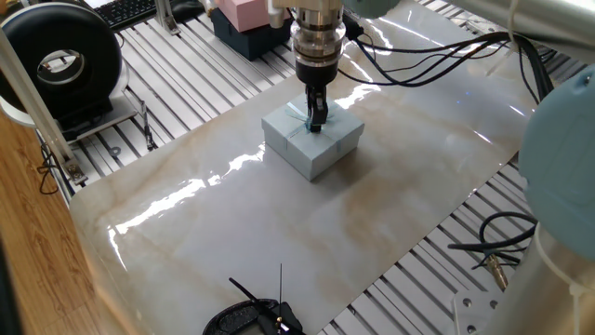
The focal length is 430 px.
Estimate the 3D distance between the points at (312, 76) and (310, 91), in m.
0.052
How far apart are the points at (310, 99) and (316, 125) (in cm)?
5.9
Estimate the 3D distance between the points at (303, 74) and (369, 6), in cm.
23.5
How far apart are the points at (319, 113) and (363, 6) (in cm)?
27.1
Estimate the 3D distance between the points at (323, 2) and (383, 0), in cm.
13.0
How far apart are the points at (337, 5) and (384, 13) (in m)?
0.125
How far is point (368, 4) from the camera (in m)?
0.518
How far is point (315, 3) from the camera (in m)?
0.632
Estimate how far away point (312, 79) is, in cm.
73.9
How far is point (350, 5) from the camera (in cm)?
52.8
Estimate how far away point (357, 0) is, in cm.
51.4
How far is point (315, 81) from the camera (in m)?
0.741
